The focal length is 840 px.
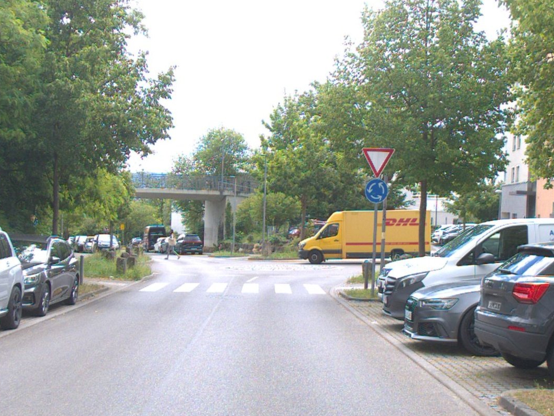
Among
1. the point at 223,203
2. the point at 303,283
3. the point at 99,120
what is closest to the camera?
the point at 99,120

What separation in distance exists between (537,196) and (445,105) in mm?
46715

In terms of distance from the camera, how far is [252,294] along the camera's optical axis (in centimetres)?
2348

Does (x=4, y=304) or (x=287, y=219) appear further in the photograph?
(x=287, y=219)

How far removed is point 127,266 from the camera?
96.2 feet

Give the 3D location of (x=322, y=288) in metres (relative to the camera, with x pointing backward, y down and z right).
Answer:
(-25.88, 2.38, 1.39)

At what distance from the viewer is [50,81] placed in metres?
20.7

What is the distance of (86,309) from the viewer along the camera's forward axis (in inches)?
722

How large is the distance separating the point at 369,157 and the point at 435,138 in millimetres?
3037

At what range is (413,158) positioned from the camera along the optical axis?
76.4 feet

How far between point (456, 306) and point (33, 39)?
11686mm

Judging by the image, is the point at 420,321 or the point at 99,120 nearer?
the point at 420,321

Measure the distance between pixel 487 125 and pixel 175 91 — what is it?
8304 mm

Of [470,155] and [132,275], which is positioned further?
[132,275]

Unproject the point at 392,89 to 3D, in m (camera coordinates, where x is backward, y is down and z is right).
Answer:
(-21.98, -2.93, 2.99)

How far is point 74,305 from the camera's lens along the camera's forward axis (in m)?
18.7

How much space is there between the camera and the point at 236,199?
7760cm

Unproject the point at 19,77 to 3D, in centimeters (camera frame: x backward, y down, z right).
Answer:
(-2029, -297, -617)

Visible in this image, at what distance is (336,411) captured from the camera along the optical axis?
769 cm

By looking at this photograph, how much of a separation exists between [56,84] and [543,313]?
14032mm

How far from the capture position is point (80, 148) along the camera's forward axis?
1979cm

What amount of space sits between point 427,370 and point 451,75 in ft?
38.5

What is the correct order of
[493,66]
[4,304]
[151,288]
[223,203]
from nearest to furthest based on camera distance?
[4,304] → [493,66] → [151,288] → [223,203]
